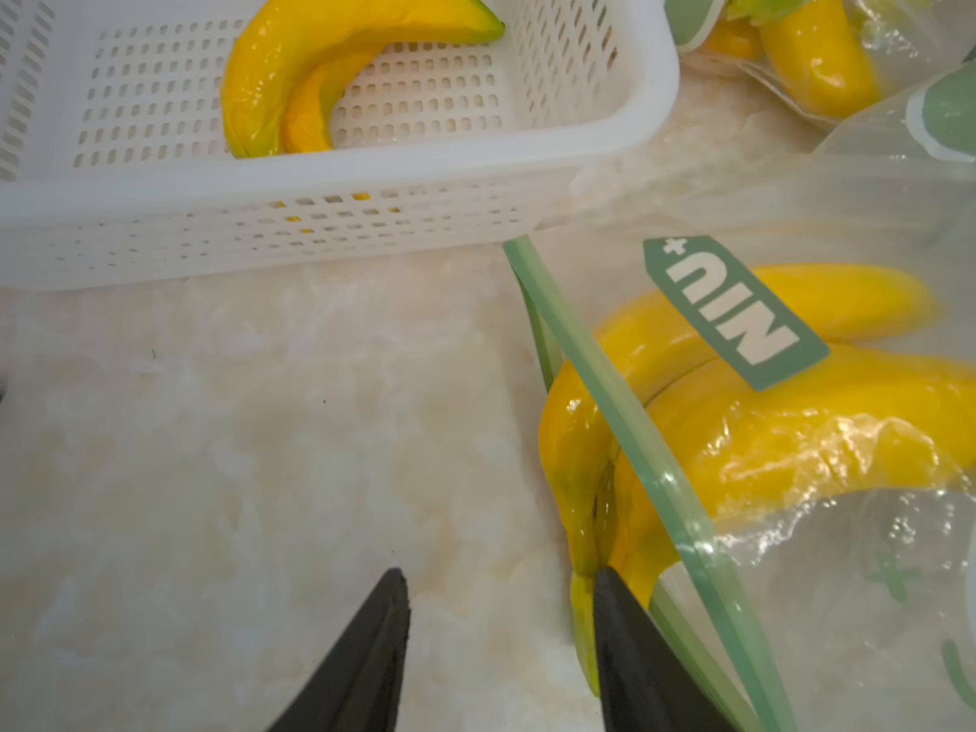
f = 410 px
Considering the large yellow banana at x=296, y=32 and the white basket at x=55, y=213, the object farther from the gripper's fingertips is the large yellow banana.
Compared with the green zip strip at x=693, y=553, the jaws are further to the left in the image.
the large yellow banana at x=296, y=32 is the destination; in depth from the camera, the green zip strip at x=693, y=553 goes farther
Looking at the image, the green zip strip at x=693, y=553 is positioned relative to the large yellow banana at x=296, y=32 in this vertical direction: down.
